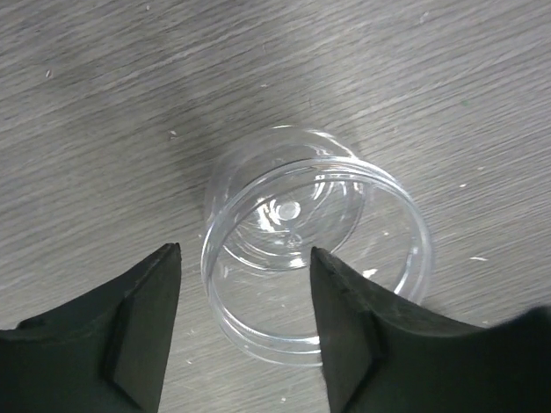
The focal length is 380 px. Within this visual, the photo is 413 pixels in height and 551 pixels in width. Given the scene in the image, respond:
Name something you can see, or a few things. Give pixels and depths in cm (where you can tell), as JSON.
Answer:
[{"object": "clear jar", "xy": [291, 200]}, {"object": "table", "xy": [54, 126], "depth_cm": 15.4}]

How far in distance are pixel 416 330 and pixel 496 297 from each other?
0.207m

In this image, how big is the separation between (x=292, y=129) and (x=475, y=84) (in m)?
0.087

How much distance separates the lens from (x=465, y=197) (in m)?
0.205

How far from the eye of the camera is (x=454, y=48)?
0.561 feet

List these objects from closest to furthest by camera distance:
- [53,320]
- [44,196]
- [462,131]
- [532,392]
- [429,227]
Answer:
1. [532,392]
2. [53,320]
3. [44,196]
4. [462,131]
5. [429,227]

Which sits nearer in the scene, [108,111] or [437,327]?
[437,327]

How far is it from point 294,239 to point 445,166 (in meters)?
0.084

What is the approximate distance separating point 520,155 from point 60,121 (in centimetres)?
22.0

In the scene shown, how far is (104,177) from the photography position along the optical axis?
6.57 inches

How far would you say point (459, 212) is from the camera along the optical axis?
0.208 m

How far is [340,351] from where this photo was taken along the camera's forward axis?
0.101 metres

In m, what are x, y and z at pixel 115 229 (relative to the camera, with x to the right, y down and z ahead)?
(-0.077, 0.011, 0.178)

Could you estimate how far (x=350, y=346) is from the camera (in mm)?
92

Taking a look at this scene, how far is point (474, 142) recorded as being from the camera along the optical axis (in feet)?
0.630

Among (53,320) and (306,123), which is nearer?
(53,320)

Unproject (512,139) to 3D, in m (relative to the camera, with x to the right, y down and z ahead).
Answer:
(0.117, -0.033, 0.195)

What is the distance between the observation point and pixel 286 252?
0.647 feet
